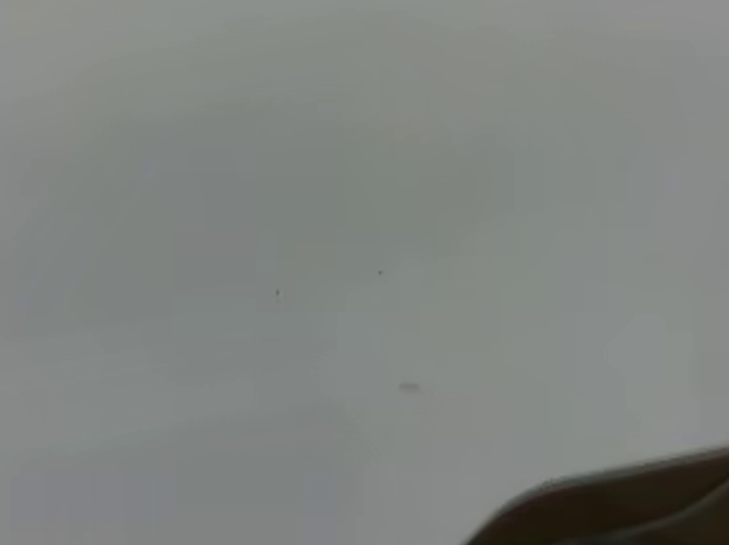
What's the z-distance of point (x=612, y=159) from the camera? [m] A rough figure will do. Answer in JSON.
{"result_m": 0.50}
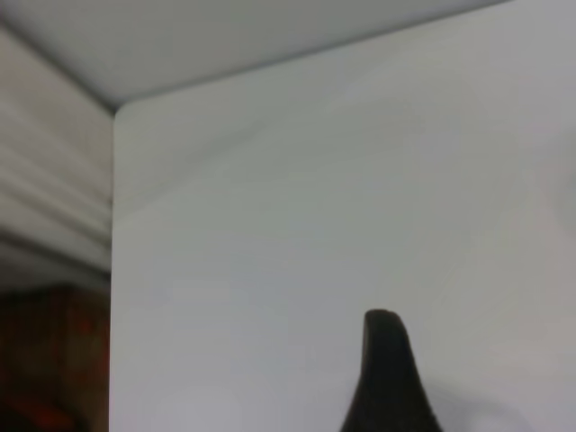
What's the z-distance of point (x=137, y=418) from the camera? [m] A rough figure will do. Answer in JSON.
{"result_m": 0.62}
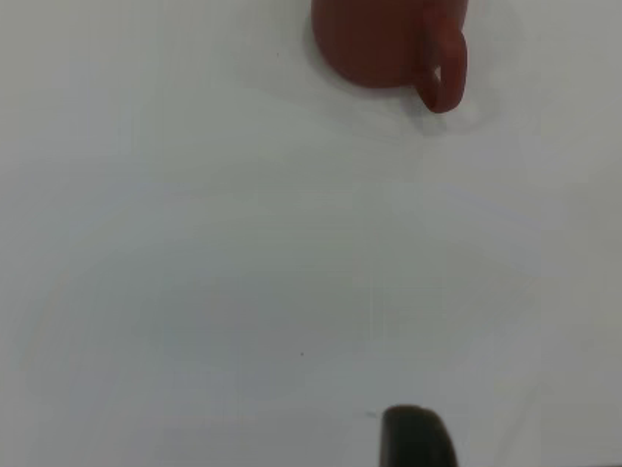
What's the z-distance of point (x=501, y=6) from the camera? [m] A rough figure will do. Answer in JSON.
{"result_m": 0.62}
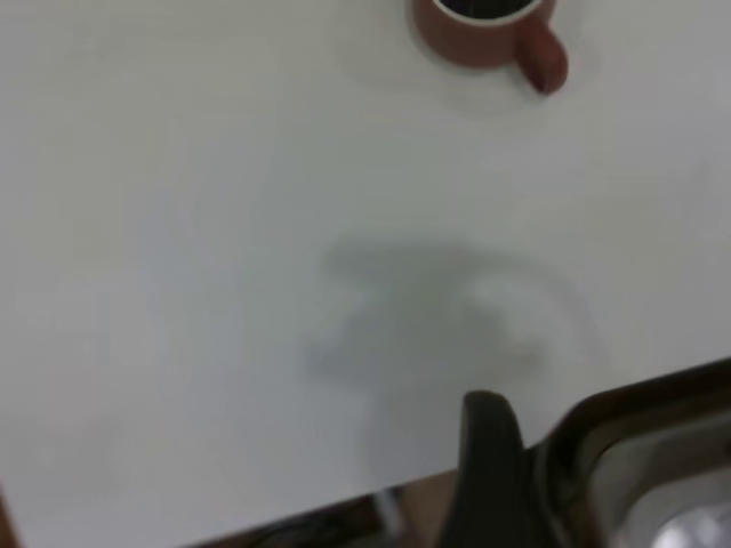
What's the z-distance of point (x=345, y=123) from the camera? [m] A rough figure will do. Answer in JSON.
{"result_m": 0.52}
